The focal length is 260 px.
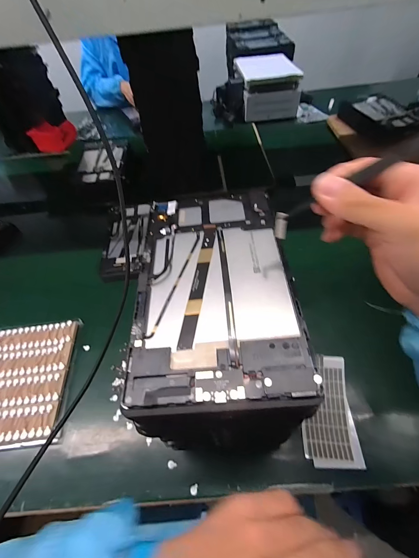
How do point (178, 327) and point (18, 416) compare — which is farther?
point (18, 416)

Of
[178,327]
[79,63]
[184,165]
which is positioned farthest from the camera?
[79,63]

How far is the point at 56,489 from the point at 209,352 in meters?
0.363

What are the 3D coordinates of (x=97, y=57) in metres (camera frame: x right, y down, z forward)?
(-0.496, -0.979, 1.131)

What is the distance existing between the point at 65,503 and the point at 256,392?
37.8cm

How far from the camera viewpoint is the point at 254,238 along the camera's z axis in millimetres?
280

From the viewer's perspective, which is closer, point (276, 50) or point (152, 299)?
point (152, 299)

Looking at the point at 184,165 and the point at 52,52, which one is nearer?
the point at 184,165

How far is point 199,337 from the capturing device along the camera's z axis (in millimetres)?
218

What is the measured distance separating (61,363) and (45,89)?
3.757 feet

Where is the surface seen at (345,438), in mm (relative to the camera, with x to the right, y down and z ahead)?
(201, 236, 379)

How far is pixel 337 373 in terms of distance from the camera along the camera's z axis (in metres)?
0.411

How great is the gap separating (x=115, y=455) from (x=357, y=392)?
0.394 m

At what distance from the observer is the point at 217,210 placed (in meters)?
0.310

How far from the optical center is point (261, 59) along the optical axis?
3.546 feet

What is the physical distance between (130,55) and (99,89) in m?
0.823

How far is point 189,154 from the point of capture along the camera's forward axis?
2.316ft

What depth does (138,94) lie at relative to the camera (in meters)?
0.590

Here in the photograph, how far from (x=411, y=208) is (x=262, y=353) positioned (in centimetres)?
13.6

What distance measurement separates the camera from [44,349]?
1.584ft

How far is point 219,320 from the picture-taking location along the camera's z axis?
0.749ft

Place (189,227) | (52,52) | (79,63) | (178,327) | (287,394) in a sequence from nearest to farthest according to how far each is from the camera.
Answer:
(287,394) → (178,327) → (189,227) → (52,52) → (79,63)

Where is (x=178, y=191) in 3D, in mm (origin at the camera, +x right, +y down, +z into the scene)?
(-90, -255, 751)
